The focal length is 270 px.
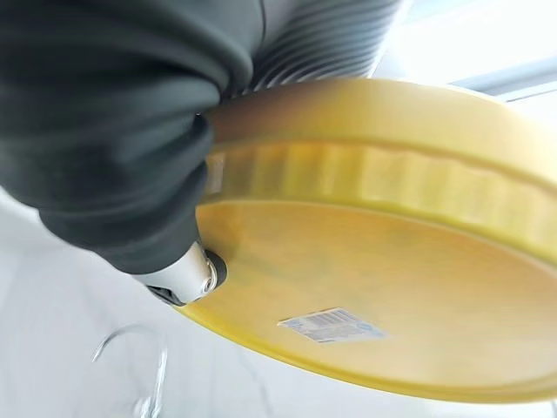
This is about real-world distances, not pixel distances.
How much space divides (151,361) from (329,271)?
0.916m

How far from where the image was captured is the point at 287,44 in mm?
70

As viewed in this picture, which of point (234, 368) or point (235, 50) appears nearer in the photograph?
point (235, 50)

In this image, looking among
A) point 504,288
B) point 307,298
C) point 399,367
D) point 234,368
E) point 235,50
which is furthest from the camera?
point 234,368

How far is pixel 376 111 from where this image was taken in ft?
0.221

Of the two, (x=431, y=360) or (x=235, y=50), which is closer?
(x=235, y=50)

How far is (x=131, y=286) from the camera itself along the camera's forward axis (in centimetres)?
100.6

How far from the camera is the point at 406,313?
13.0 centimetres

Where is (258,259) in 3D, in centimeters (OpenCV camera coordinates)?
(-0.3, 1.7, 12.7)

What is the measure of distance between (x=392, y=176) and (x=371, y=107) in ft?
0.064

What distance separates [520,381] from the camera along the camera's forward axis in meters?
0.145

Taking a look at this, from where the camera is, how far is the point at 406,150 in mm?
62

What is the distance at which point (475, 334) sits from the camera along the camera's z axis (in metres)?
0.128

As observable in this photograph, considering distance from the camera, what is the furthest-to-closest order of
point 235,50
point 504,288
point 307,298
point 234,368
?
1. point 234,368
2. point 307,298
3. point 504,288
4. point 235,50

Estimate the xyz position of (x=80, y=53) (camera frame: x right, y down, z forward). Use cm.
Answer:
(-2.8, -2.6, 4.2)

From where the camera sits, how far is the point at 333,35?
0.232 ft

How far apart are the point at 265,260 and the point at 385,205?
0.073 meters

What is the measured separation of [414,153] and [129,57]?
59mm

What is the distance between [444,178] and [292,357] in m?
0.195

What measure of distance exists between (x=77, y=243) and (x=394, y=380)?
8.72 inches

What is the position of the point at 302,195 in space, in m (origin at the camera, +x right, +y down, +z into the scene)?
(0.009, -0.007, 0.067)

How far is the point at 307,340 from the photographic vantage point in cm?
19.1

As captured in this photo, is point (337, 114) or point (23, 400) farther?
point (23, 400)
